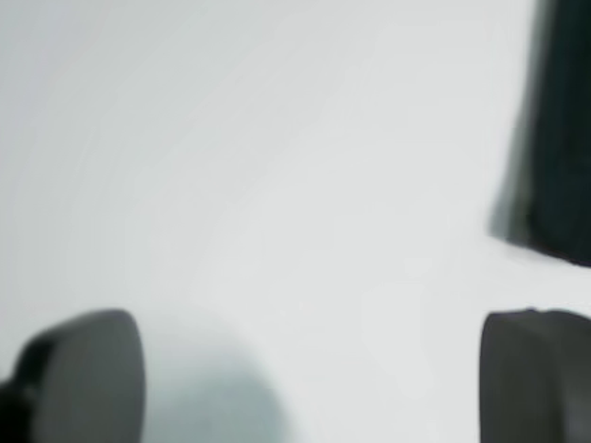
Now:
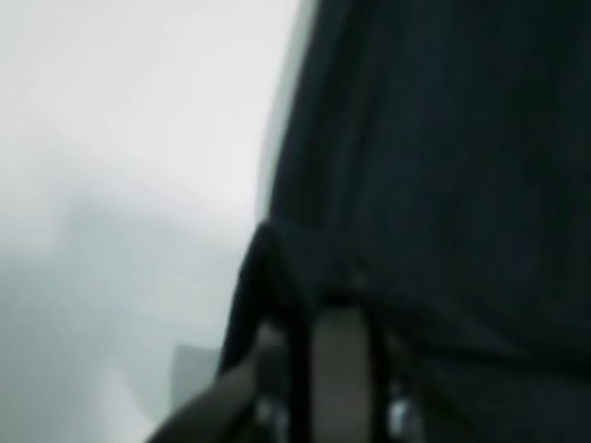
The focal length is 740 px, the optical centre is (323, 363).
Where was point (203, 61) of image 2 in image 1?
out of view
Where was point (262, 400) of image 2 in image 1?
on the gripper
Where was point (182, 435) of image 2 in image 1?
on the gripper
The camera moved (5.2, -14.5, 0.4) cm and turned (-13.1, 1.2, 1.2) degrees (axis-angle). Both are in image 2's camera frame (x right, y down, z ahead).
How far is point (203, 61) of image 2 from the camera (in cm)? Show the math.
Same point in image 1: out of view, so can't triangulate
Depth ≈ 17.9 cm
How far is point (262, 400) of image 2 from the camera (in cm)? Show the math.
Same point in image 1: it moves with the camera, so can't triangulate
Depth ≈ 9.8 cm
